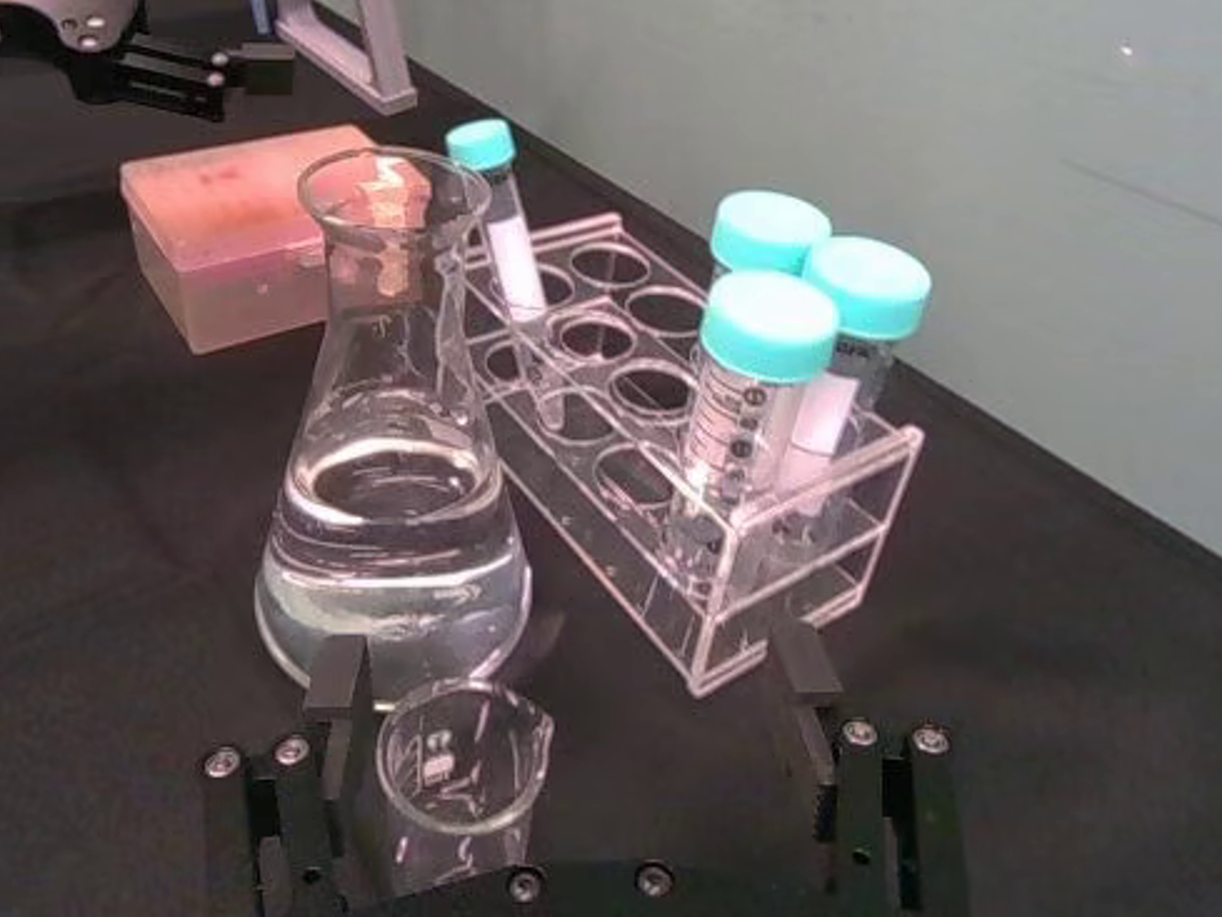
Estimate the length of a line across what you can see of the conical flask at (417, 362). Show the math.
Real size ≈ 15.2 cm
Edges: (381, 697), (440, 158)
Size in the image = √((440 - 381)² + (697 - 158)²) = 542 px
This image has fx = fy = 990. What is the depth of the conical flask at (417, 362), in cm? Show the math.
Depth = focal length × real size / size in the image = 990 × 15.2 / 542 = 27.8 cm
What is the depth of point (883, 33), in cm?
81.8
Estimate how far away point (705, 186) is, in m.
1.05
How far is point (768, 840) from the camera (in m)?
0.27
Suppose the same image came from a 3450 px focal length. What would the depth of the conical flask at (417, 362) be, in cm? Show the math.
Depth = focal length × real size / size in the image = 3450 × 15.2 / 542 = 96.8 cm
